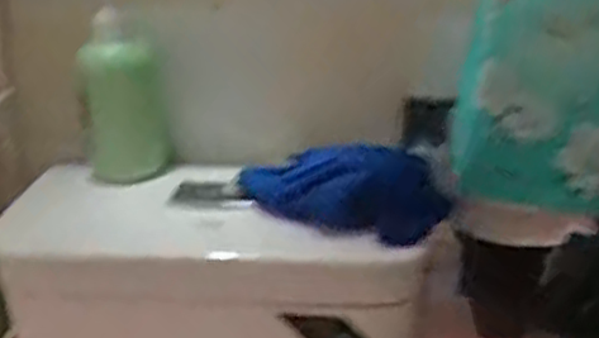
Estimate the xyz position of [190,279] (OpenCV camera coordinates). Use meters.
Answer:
(-0.091, 0.092, 0.687)

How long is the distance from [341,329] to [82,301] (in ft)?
0.718

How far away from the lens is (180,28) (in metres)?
0.908

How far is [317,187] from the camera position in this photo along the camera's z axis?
27.62 inches

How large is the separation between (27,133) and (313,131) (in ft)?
1.006

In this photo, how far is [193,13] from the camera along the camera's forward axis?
89.5 centimetres

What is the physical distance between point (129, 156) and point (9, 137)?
0.149 m

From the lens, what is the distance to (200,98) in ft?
3.117

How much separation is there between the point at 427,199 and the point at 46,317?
0.343 metres

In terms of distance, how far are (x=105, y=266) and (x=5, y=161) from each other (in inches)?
10.16

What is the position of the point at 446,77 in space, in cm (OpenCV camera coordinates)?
(14.0, -8.7, 77.8)

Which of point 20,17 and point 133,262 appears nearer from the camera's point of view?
point 133,262

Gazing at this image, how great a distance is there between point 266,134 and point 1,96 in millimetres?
285

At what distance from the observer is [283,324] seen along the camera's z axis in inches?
27.20

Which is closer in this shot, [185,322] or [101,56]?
[185,322]

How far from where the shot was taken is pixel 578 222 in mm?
721

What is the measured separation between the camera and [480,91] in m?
0.714

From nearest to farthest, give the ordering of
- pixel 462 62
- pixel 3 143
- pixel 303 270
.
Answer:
pixel 303 270 < pixel 462 62 < pixel 3 143

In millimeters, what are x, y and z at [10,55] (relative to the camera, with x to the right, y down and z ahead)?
(-296, -117, 841)

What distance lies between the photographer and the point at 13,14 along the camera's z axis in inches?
32.38

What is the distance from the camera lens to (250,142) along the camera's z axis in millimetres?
943

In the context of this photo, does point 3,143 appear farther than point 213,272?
Yes

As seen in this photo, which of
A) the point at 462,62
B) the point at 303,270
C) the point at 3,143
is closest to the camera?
the point at 303,270
